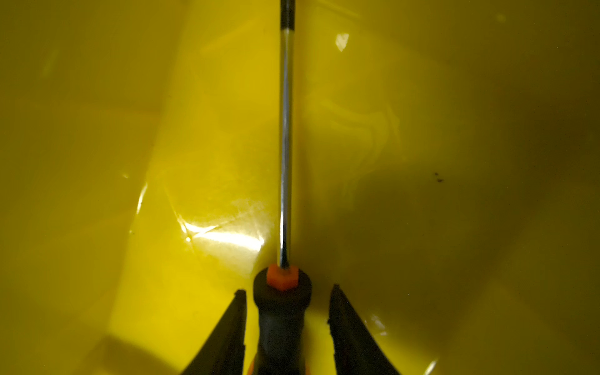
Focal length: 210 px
- How far does the camera sit from the spot at pixel column 465, row 29?
- ~7.5cm
- How far away does the spot at pixel column 355, row 52 sit from the point where this was shot?
- ~8.2cm
- Out of the spot at pixel column 109, row 327 and the spot at pixel column 385, row 203, which one is the farther away?
- the spot at pixel column 109, row 327
- how far away is the spot at pixel column 529, row 141 from the camera in this shot
- ~7.9cm
- How far is the spot at pixel column 283, row 136 from me, looking through this camera?
- ~8.1cm
- What's the camera depth reading for the spot at pixel column 453, row 233?
- ~8.9cm
- how far is the spot at pixel column 385, row 203 from the spot at pixel column 283, row 136 in real life
- ~5.2cm
